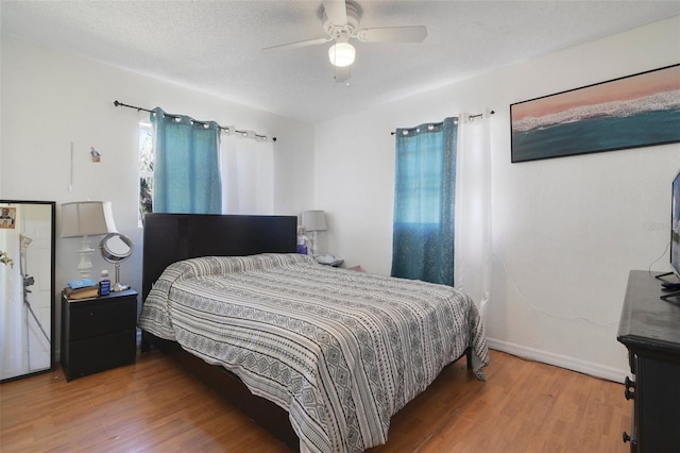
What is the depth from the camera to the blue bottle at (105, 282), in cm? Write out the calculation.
Edges: (104, 269), (104, 295)
Physical size across the view ≈ 20.9 cm
Apparent size = 295 − 269 = 26 px
Focal length ≈ 310 px
Distance = focal length × physical size / apparent size = 310 × 20.9 / 26 = 249.2 cm
